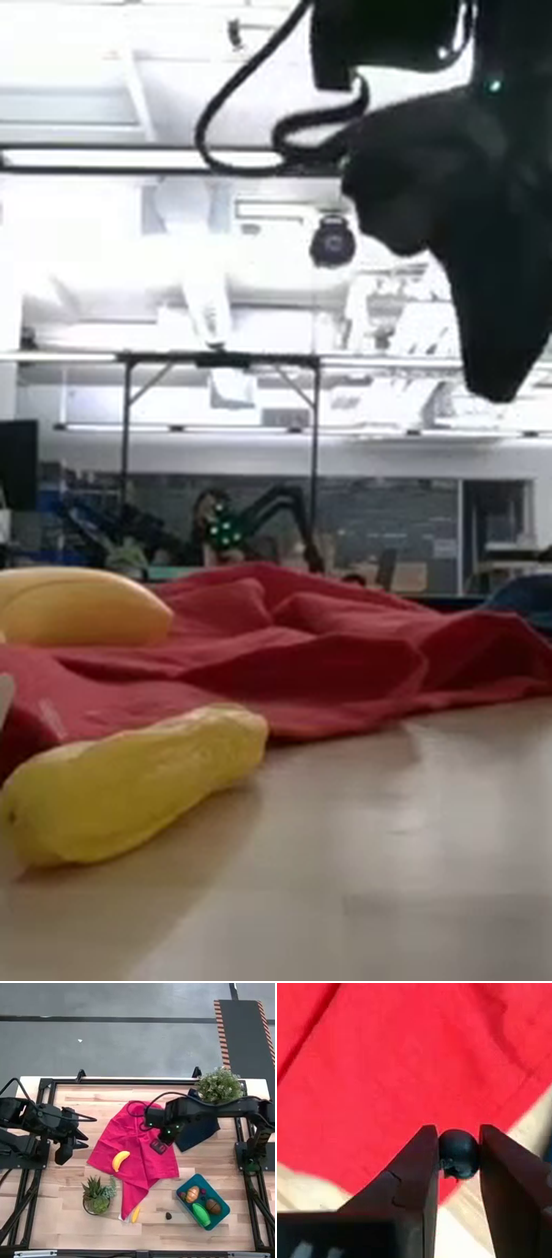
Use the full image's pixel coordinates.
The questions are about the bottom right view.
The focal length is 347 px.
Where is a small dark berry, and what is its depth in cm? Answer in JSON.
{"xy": [455, 1153], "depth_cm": 9.6}
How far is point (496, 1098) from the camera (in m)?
0.219
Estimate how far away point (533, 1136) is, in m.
0.226
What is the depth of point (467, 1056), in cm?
21.4
